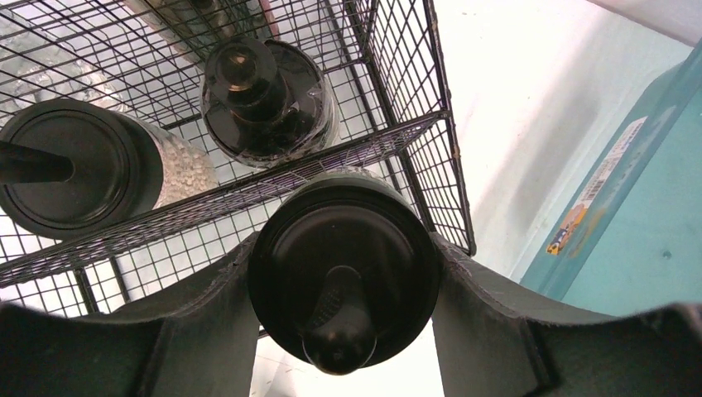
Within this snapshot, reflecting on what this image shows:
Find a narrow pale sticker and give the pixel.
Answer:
(600, 175)

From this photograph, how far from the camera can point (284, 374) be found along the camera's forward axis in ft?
0.98

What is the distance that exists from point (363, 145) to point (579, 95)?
0.26 metres

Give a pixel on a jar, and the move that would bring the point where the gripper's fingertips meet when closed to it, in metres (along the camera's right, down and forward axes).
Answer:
[343, 240], offset (-0.001, -0.006, -0.041)

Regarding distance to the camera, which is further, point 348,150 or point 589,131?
point 589,131

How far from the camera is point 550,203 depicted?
0.31 m

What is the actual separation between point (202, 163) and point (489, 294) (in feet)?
0.71

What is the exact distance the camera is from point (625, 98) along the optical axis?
12.23 inches

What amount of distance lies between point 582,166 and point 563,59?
0.10m

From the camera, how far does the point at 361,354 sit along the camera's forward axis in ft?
0.27

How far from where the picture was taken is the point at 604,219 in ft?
0.74

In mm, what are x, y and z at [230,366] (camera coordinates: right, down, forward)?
(-33, 45, 96)

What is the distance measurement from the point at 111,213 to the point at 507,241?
0.28 m

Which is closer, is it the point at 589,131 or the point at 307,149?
the point at 307,149

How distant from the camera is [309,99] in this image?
0.507 feet

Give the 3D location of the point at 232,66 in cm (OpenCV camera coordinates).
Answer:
(-4.2, -4.6, 12.4)

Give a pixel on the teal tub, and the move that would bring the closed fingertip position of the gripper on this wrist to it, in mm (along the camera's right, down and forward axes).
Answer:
(654, 248), offset (265, 25, 160)

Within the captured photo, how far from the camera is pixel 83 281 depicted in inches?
10.04

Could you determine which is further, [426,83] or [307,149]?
[426,83]

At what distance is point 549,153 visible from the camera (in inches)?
12.13
